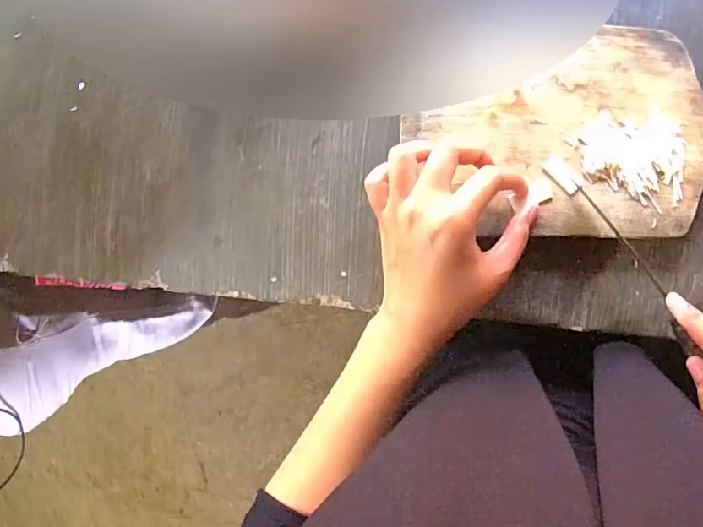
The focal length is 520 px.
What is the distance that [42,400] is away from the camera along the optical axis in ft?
2.798

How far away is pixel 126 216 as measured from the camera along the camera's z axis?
0.476 m

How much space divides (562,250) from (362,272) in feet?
0.495

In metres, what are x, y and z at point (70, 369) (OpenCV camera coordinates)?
(-0.585, 0.186, 0.935)

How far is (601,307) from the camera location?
34.6 cm

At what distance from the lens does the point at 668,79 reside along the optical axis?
0.309 metres

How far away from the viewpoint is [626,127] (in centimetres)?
32.1

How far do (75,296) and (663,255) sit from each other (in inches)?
39.60

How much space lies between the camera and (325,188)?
1.337 feet

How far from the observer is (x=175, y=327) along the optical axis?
132.6 cm

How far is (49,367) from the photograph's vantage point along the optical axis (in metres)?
0.859

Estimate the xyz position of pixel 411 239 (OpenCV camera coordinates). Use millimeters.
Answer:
(36, -14, 316)

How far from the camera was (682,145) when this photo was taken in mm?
306

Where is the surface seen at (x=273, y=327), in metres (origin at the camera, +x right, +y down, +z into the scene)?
(-0.229, 0.179, 1.503)

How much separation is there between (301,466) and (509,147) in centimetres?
26.8

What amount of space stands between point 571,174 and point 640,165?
50 millimetres
